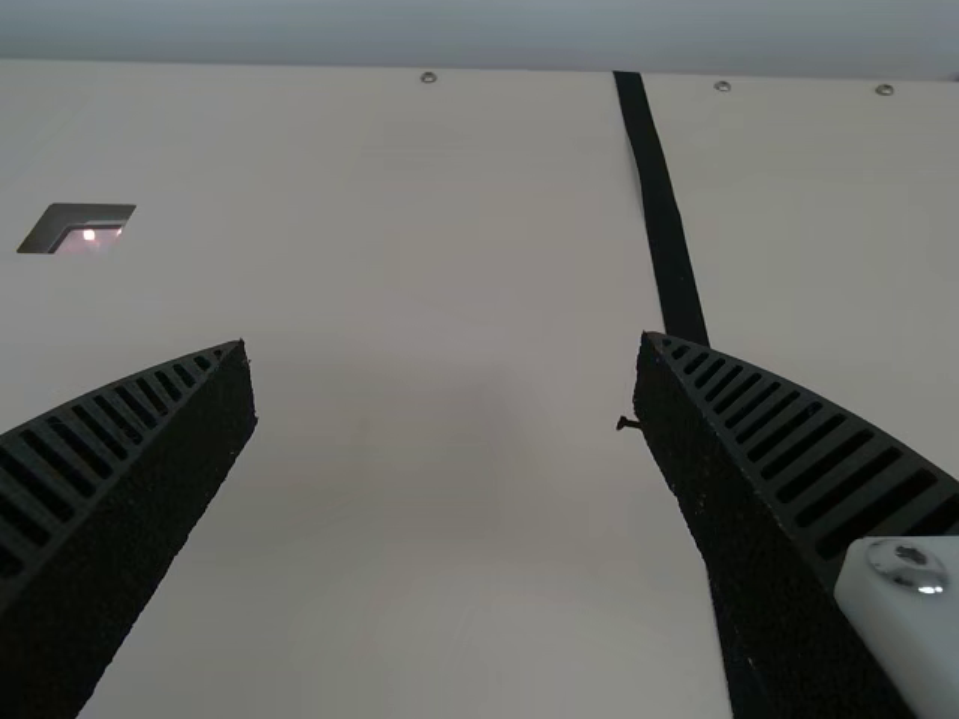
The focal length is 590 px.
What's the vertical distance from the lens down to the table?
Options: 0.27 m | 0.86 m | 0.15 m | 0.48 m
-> 0.27 m
